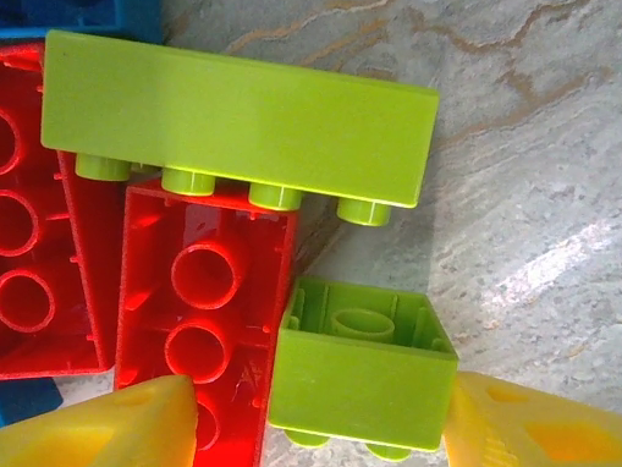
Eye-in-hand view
Prompt: From the camera's perspective, is 'to the right of the red brick at pixel (199, 317)' a wrong description of where the small lime green brick at pixel (362, 372) is?
A. no
B. yes
Response: A. no

Prompt: Suppose a caption reads 'the red brick at pixel (199, 317) appears on the right side of the small lime green brick at pixel (362, 372)'. Is the caption in error?
A. no
B. yes
Response: B. yes

